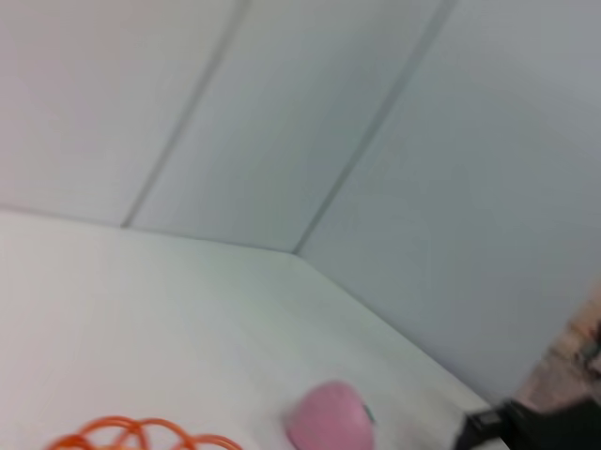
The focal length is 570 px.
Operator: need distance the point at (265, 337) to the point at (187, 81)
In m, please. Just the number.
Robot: 0.25
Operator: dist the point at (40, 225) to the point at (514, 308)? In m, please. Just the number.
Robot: 0.60
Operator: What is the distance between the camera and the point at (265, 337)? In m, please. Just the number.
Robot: 0.52
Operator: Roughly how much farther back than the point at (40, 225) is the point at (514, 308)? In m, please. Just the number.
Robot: 0.30
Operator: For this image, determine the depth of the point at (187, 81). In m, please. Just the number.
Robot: 0.53
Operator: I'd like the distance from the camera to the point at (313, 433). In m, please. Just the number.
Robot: 0.38
